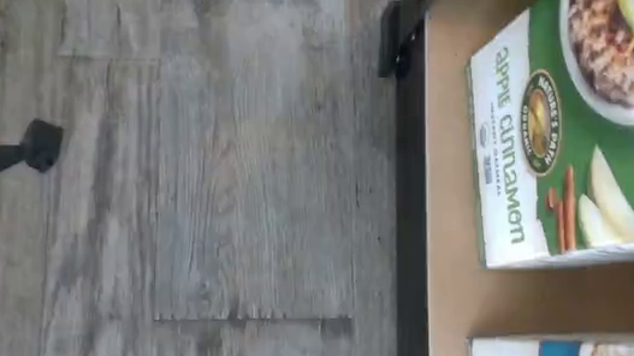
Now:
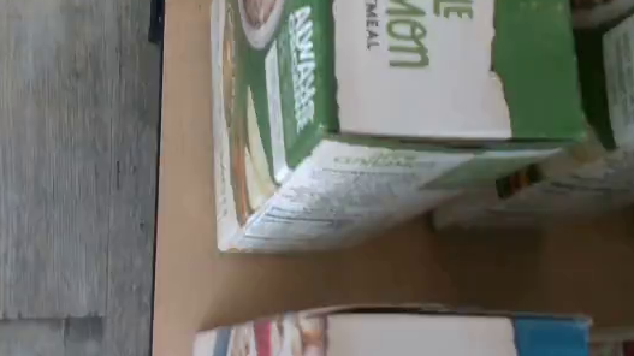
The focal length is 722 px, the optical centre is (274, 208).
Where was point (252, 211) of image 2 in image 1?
[586, 247]
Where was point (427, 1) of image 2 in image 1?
out of view
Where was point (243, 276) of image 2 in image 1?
[504, 289]
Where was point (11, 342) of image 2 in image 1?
[278, 338]
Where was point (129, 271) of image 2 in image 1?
[371, 278]
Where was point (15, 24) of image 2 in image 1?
[265, 63]
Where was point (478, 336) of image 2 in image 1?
out of view
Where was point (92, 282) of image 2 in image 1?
[340, 287]
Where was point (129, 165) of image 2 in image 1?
[366, 186]
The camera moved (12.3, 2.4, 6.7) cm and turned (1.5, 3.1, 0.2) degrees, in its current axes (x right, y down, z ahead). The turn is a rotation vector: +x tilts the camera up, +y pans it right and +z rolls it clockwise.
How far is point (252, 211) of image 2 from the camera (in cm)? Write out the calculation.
Same point in image 1: (586, 247)
Lens distortion: small
Without the rotation = (586, 247) rotated by (-1.5, -3.1, -0.2) degrees = (541, 264)
Disparity in x = 541 − 252 = 289 px
Pixels from centre = 541 − 274 = 267 px
Depth = (focal length × move right − pixels from centre × move ahead) ÷ disparity = (722 × 12.3 − 267 × 6.7) ÷ 289 = (8880.6 − 1788.9) ÷ 289 = 7091.7 ÷ 289 = 24.5 cm
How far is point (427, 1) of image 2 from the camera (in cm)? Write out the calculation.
Same point in image 1: out of view, so can't triangulate
Depth by eye ≈ 16.9 cm
